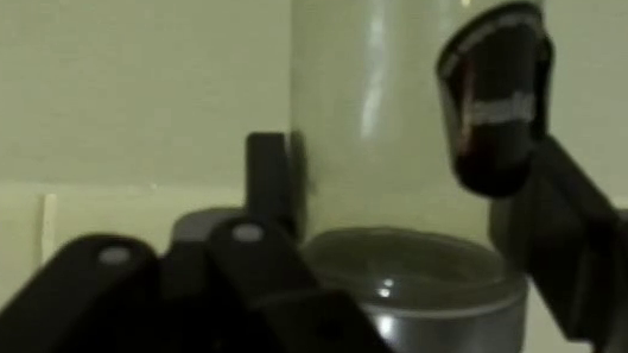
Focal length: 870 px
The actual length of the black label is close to 32 mm.
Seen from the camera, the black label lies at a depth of 145 mm.
